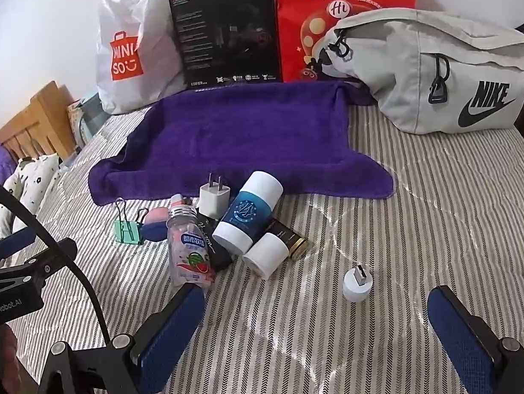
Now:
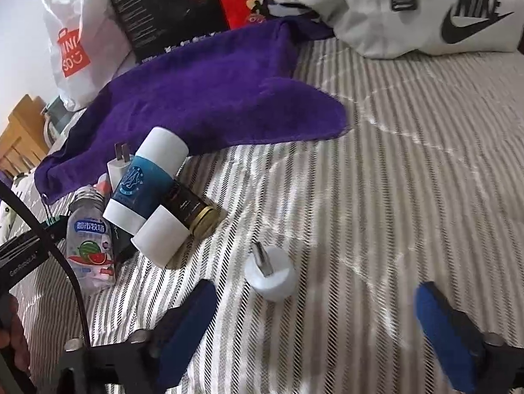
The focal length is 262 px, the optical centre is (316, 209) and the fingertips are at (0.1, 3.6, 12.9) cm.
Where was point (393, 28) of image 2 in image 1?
[425, 114]
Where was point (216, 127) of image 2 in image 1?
[302, 179]
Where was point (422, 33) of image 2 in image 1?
[445, 119]
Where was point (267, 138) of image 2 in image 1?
[338, 192]
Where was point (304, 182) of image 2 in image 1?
[366, 228]
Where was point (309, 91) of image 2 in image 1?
[372, 164]
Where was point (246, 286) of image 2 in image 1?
[334, 293]
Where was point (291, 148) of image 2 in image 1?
[355, 202]
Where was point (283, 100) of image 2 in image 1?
[355, 168]
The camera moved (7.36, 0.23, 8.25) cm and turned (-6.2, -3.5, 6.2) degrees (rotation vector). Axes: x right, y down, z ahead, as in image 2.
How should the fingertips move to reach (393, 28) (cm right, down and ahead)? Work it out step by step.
Same point in image 1: (425, 114)
Lens distortion: large, but it mostly cancels out here
Corrected for the turn = (425, 114) rotated by (6.2, 3.5, -6.2) degrees = (437, 64)
Disparity in x = 437 - 393 = 44 px
Pixels from centre = 437 - 316 = 121 px
Depth = (focal length * move right - pixels from centre * move ahead) / disparity = (262 * 7.36 - 121 * 8.25) / 44 = (1928.32 - 998.25) / 44 = 930.07 / 44 = 21.1 cm
Right of the camera: about 7.8 cm
Down from the camera: about -18.3 cm
Offset = (right, down, depth) - fingertips = (7.8, -18.3, 21.1) - (0.1, 3.6, 12.9) = (7.7, -21.9, 8.2) cm
Between the fingers? no
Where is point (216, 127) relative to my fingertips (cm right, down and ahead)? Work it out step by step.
Same point in image 1: (302, 179)
Lens distortion: too large to triangulate
Depth: about 17.9 cm
Right of the camera: about -7.5 cm
Down from the camera: about -6.2 cm
Offset = (right, down, depth) - fingertips = (-7.5, -6.2, 17.9) - (0.1, 3.6, 12.9) = (-7.6, -9.8, 5.0) cm
Between the fingers? no
